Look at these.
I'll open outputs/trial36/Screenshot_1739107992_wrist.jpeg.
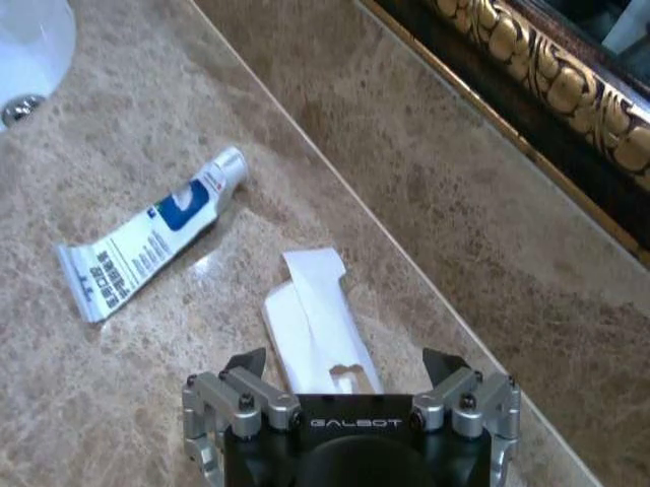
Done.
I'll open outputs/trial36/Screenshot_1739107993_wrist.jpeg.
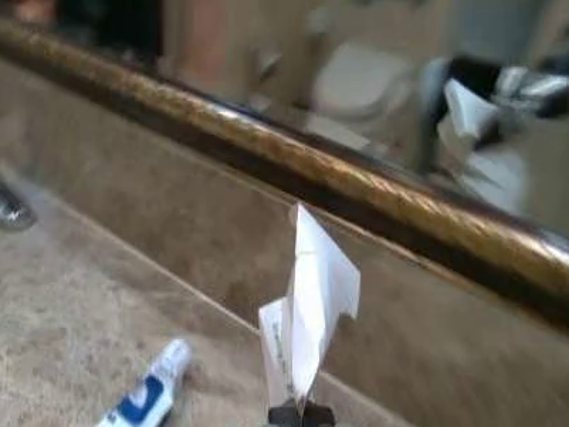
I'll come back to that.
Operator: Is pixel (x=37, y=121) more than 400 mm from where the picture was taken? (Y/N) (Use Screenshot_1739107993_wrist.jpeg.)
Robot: Y
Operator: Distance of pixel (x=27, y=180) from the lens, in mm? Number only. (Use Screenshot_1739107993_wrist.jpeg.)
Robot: 681
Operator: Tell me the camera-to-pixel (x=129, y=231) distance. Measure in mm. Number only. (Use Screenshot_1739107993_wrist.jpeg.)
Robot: 586
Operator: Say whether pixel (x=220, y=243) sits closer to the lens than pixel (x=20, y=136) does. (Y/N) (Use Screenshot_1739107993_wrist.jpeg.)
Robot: Y
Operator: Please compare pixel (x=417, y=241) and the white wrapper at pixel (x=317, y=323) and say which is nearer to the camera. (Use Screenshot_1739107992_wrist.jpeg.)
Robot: white wrapper at pixel (x=317, y=323)
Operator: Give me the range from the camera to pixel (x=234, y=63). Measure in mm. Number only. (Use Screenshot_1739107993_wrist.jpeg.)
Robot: 1979
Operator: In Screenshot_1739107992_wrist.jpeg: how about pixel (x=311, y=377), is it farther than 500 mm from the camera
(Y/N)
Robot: N
